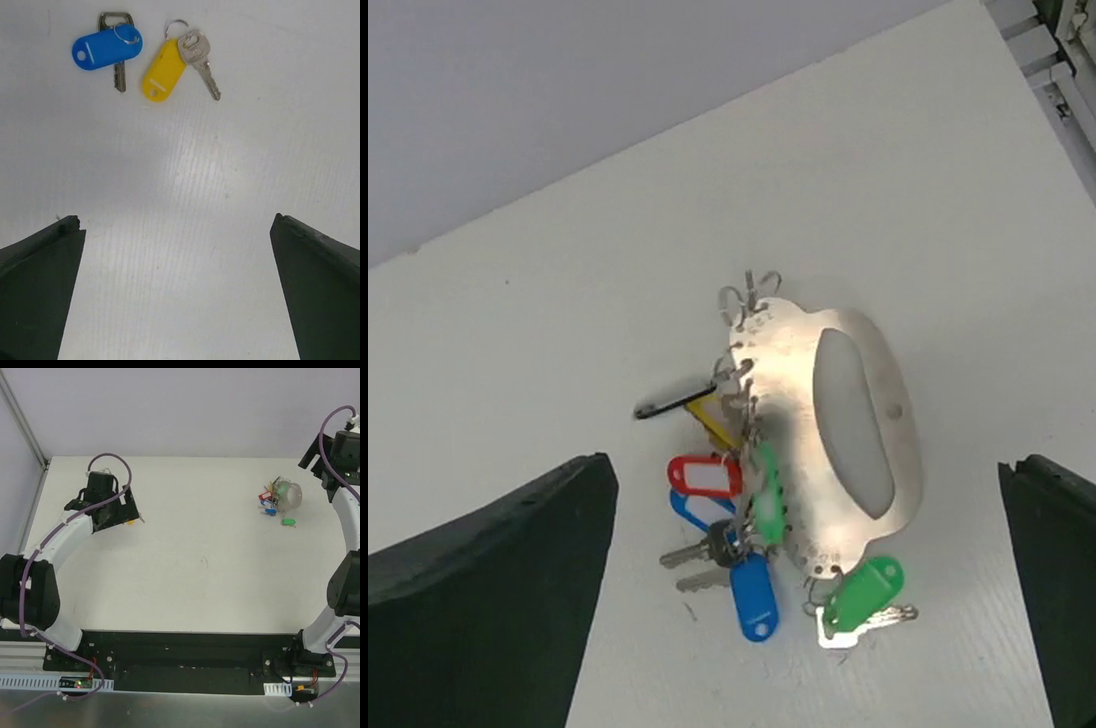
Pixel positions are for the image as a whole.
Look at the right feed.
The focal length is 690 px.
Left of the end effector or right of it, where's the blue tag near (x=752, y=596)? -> left
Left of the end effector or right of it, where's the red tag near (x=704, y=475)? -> left
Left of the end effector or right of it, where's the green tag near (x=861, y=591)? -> right
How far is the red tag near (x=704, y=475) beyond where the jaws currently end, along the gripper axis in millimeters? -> about 128 mm
